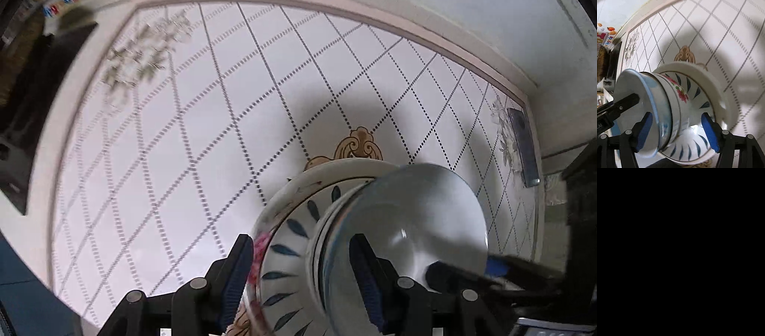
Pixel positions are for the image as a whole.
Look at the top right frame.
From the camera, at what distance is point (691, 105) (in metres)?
0.153

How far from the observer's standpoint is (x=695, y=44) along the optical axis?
18.1 centimetres

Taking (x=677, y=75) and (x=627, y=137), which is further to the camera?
(x=677, y=75)

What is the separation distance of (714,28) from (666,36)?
0.136 meters

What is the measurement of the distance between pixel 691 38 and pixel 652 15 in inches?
9.81

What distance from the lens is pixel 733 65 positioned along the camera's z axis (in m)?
0.138

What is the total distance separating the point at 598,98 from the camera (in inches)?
35.17

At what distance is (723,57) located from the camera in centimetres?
14.8

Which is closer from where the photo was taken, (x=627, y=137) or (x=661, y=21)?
(x=627, y=137)

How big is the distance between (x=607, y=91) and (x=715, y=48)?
99.8cm

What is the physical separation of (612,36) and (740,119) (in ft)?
2.885

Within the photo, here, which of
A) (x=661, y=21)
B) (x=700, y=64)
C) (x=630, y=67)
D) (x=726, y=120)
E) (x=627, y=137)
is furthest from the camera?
(x=630, y=67)

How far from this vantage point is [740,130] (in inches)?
4.73

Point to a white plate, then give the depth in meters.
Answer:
[706, 85], 0.123 meters

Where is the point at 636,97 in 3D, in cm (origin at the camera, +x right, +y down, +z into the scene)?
(-7.4, 2.2, 13.9)

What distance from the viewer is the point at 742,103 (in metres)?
0.126

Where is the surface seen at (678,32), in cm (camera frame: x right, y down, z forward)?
(-0.6, -13.2, 20.9)

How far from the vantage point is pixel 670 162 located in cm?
20.5
